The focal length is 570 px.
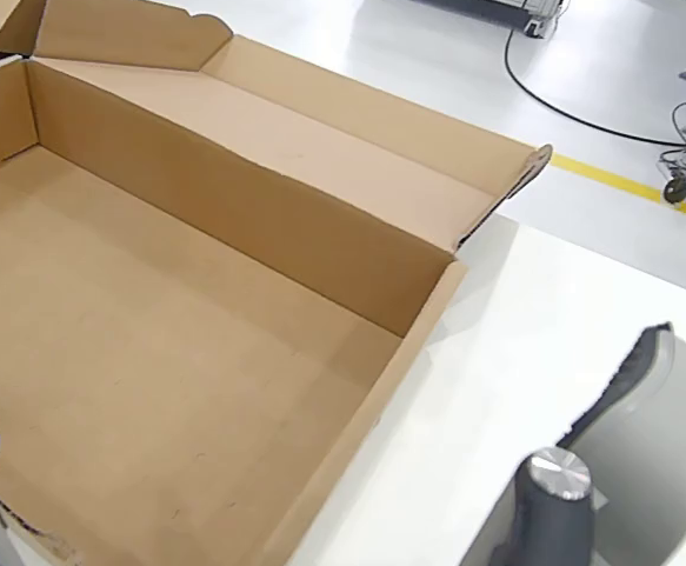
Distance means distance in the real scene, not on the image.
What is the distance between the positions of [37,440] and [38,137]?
255mm

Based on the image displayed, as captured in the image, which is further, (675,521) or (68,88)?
(68,88)

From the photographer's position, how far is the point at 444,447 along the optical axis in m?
0.301

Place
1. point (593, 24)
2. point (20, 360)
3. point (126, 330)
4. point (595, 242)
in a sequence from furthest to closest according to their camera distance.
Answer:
point (593, 24) > point (595, 242) > point (126, 330) > point (20, 360)

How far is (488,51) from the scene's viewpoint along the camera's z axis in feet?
8.292

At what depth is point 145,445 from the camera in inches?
10.26

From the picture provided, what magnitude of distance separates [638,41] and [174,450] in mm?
3387

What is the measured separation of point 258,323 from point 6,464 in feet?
0.497

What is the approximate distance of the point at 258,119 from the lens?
0.436 meters

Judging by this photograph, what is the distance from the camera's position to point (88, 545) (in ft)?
0.729

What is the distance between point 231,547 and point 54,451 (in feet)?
0.313

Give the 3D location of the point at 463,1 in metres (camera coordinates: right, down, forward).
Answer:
(0.604, -1.454, 3.022)

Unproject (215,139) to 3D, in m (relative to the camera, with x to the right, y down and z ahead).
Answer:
(-0.079, -0.087, 0.338)

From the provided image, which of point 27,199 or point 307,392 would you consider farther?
point 27,199

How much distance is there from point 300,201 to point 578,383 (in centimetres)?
20.1

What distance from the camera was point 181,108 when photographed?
0.375m

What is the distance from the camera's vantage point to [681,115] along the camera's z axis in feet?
7.775

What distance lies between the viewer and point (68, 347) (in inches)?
11.39

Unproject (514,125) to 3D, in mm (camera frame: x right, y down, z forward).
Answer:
(580, -543, 2035)

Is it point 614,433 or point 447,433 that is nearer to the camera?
point 614,433

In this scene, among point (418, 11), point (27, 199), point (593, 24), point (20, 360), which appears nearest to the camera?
point (20, 360)

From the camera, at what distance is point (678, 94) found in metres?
2.531

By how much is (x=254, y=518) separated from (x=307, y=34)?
2.380m
